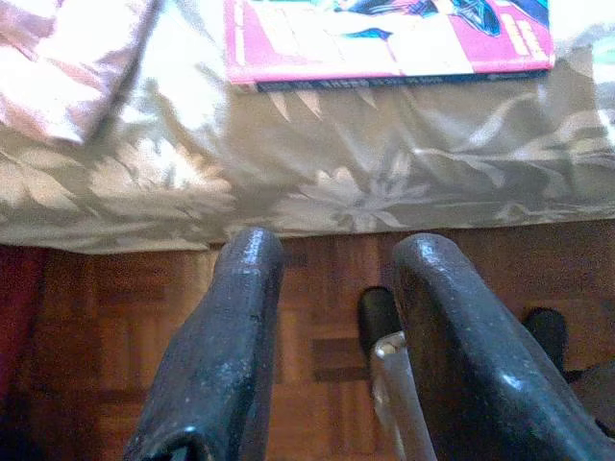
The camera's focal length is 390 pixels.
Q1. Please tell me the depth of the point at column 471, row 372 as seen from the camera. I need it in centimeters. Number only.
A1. 6

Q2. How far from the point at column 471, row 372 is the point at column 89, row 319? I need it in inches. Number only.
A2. 32

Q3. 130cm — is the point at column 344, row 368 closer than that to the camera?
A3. Yep

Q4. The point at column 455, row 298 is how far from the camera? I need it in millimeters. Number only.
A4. 69

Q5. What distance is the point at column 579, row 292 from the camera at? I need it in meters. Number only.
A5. 0.68

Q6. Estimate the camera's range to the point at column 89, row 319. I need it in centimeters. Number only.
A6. 73

